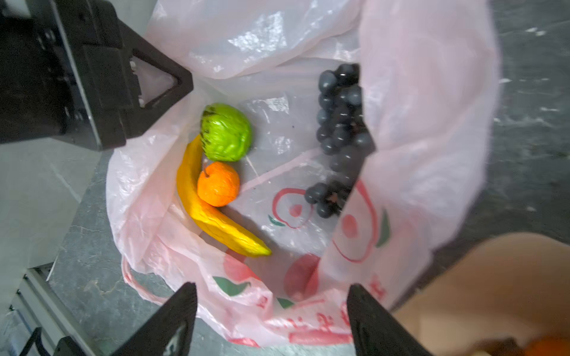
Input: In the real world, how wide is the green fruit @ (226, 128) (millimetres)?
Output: About 59 millimetres.
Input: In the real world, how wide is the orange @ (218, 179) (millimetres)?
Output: About 50 millimetres.
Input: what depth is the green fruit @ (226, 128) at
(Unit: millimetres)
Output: About 230 millimetres.
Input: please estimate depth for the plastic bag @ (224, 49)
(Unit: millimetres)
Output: About 173 millimetres.
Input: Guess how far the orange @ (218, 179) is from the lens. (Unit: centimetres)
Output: About 23.1 centimetres.
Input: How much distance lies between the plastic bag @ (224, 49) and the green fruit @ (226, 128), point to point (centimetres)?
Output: About 7.6 centimetres.
